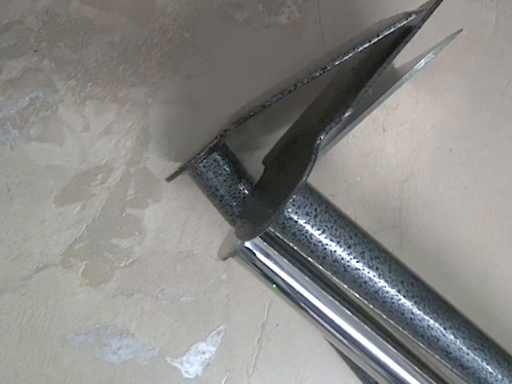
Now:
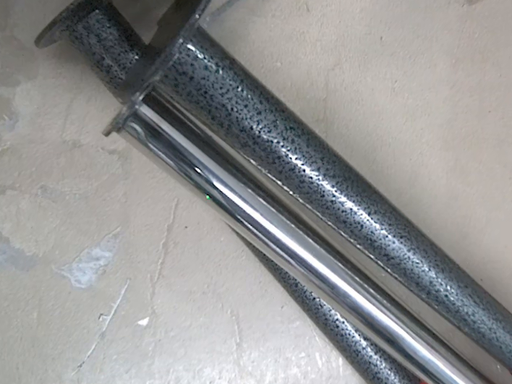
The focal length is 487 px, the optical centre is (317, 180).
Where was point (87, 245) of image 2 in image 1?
[196, 341]
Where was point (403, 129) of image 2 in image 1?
[473, 232]
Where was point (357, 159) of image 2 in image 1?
[430, 261]
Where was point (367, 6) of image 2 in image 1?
[437, 123]
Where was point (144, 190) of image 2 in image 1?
[243, 292]
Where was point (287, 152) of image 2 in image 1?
[371, 274]
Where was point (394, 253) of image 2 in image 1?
[467, 362]
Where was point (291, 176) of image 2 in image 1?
[374, 294]
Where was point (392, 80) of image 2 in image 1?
[461, 187]
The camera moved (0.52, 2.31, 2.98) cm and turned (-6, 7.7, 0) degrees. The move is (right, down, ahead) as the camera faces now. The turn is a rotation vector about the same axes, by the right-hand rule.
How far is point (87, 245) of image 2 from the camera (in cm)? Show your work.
Match in image 1: (196, 341)
Lens distortion: small, but non-square pixels can throw off triangulation
Depth ≈ 20.5 cm
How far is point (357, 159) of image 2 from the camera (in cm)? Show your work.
Match in image 1: (430, 261)
Lens distortion: small, but non-square pixels can throw off triangulation
Depth ≈ 24.8 cm
